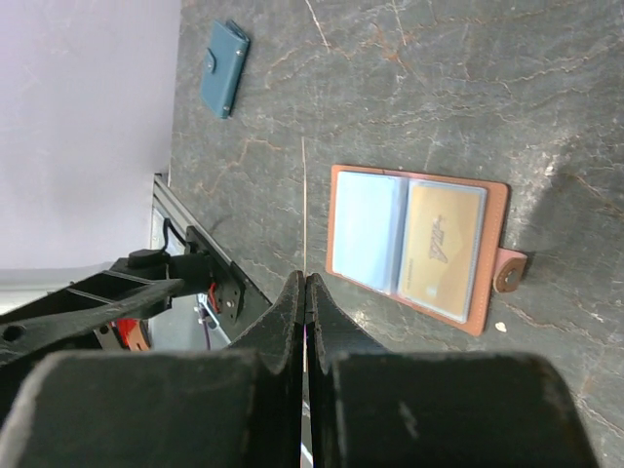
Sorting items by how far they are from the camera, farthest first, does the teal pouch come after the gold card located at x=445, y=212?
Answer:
No
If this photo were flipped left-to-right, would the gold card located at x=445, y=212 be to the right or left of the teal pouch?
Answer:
Left
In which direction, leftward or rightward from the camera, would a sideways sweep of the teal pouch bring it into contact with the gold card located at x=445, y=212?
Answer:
Rightward
